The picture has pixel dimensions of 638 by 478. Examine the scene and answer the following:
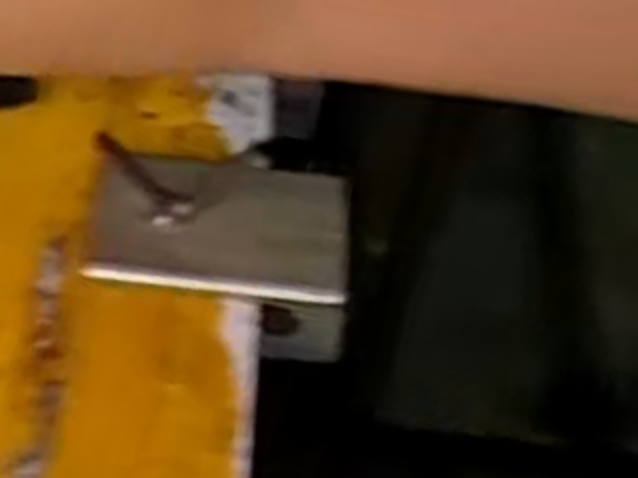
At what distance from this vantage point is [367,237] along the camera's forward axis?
4.387 ft

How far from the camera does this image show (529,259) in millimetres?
1376

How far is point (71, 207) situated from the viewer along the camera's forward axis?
437mm

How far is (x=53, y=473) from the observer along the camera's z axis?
1.216ft

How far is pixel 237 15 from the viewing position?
0.35m

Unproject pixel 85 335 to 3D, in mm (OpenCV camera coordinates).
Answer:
(-73, 30, 404)

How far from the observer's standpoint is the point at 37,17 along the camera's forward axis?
13.48 inches

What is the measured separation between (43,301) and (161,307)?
3.8 centimetres

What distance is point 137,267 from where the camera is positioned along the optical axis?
420 millimetres

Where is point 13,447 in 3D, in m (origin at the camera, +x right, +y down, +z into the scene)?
(-0.089, 0.061, 0.375)

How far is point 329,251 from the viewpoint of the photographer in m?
0.44

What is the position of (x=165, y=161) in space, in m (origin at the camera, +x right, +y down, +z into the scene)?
(-0.053, -0.027, 0.449)

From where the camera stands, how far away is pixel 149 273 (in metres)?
0.42
